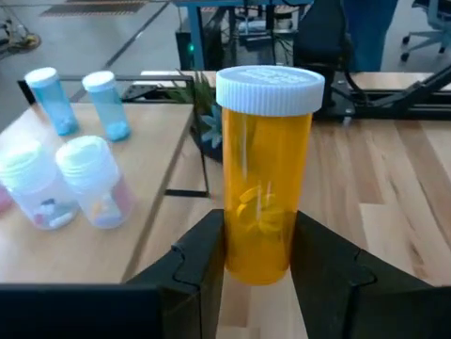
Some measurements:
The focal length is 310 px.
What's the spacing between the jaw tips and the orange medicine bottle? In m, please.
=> My estimate: 0.031m.
